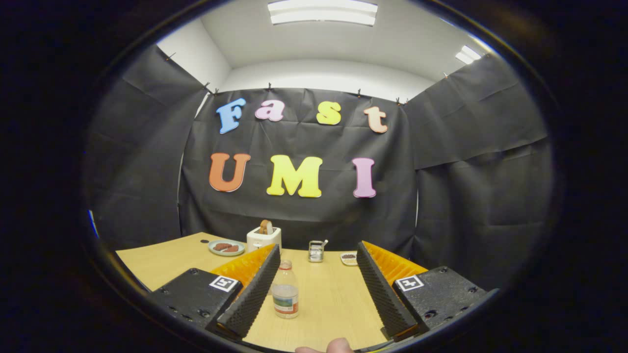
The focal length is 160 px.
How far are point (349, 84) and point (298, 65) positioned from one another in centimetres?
70.7

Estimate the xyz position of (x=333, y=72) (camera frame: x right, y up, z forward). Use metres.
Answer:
(0.163, 1.360, 1.344)

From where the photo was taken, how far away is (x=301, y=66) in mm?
1370

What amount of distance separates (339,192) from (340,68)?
1.613m

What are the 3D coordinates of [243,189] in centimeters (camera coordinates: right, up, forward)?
(-49.9, -5.8, 98.8)

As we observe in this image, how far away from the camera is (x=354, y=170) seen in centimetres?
103.9

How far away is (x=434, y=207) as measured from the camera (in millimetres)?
841

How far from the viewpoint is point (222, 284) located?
6.0 centimetres

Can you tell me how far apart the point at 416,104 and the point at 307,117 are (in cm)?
96.2

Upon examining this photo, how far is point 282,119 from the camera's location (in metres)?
1.132

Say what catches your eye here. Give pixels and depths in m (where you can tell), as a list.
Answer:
- small clear plastic bottle (285, 290)
- small metal container (315, 251): 0.701 m
- plate (226, 247): 0.673 m
- wooden table (333, 294): 0.396 m
- little dish (349, 258): 0.692 m
- white toaster (263, 237): 0.599 m

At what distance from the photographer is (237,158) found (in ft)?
3.424

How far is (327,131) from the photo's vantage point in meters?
1.120

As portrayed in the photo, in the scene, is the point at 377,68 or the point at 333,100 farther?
the point at 377,68

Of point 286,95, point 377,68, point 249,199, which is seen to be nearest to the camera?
point 249,199

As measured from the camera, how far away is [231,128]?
111.1 centimetres

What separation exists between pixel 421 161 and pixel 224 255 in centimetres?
139.1

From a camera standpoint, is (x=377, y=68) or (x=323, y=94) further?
(x=377, y=68)
